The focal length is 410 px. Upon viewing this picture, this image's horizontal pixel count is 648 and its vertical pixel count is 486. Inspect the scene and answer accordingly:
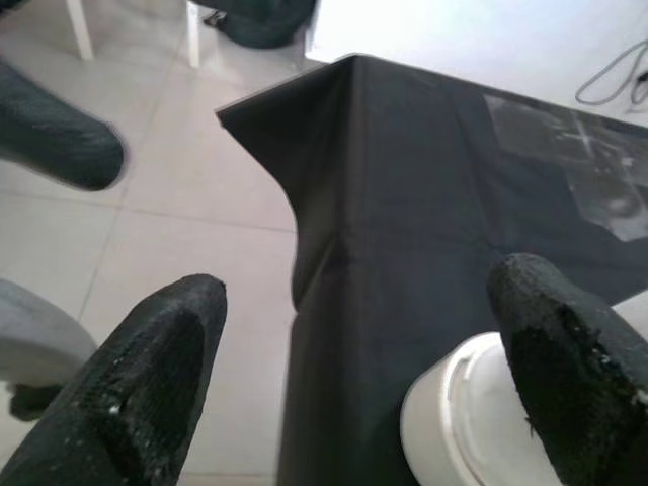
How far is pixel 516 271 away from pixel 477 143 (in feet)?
0.88

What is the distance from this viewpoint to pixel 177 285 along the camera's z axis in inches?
3.61

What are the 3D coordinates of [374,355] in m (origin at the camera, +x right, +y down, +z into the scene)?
(0.023, 0.057, 0.203)

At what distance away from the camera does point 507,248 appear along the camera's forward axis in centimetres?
27.3

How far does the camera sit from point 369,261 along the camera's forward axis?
0.774ft

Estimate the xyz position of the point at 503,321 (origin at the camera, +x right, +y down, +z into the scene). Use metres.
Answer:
(0.039, 0.018, 0.092)

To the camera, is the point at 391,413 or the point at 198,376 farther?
the point at 391,413

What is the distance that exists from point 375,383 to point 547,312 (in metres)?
0.13

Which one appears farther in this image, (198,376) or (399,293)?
(399,293)

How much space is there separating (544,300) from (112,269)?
1.03 metres

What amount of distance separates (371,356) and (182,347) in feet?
0.46

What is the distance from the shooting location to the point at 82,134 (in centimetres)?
11.1

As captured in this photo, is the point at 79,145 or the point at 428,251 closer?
the point at 79,145

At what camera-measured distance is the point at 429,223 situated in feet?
0.87

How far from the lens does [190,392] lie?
80 mm

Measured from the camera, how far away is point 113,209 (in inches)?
41.09

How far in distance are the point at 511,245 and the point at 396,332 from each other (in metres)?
0.12

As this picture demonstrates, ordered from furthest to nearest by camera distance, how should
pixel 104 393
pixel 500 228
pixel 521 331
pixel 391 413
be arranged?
pixel 500 228
pixel 391 413
pixel 521 331
pixel 104 393

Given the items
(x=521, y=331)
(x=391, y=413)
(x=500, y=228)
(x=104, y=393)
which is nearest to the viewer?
(x=104, y=393)

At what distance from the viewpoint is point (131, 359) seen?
0.211 ft

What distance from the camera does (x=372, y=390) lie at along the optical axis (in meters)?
0.19

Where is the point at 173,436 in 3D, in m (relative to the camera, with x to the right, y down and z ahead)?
(-0.027, 0.034, 0.072)
